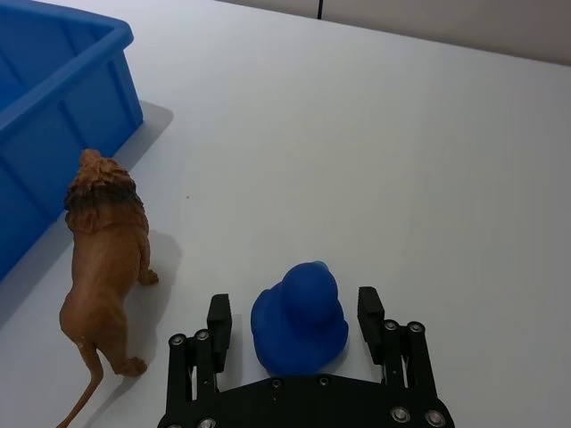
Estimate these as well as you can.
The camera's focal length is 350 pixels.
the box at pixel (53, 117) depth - 7.5 in
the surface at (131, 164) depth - 9.8 in
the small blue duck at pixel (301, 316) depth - 5.9 in
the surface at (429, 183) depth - 9.7 in
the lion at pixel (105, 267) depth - 5.7 in
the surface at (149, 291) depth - 7.5 in
